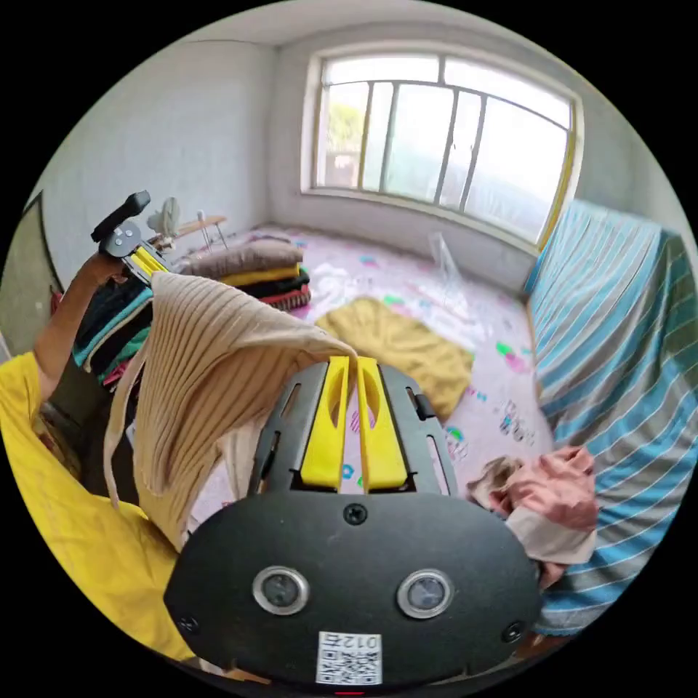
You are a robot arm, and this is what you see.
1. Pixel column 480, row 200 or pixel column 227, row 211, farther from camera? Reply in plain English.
That's pixel column 227, row 211.
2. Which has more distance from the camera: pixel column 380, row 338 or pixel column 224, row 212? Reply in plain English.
Probably pixel column 224, row 212.
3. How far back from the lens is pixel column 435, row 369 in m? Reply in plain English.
Estimated at 0.68 m.
